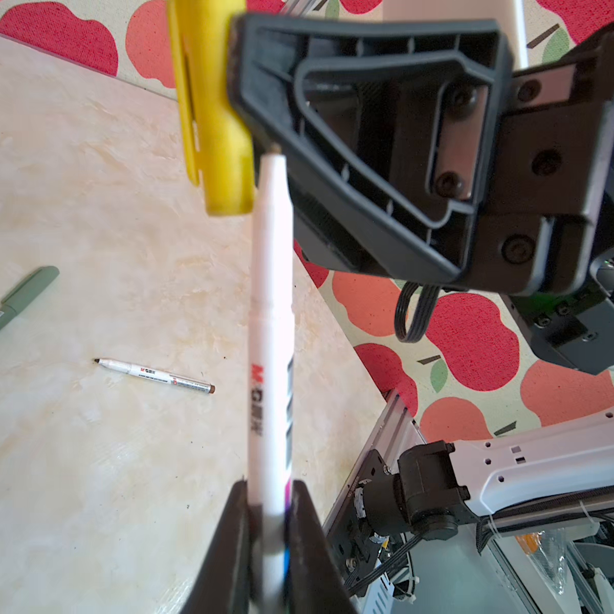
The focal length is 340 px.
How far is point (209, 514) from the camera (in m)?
0.327
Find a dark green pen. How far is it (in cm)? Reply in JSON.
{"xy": [34, 284], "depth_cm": 30.9}
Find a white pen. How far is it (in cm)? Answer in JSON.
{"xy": [126, 367], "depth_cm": 33.6}
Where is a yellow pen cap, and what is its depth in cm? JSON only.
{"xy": [218, 154], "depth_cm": 7.0}
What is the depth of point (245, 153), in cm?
7.2
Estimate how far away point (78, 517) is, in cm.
25.7
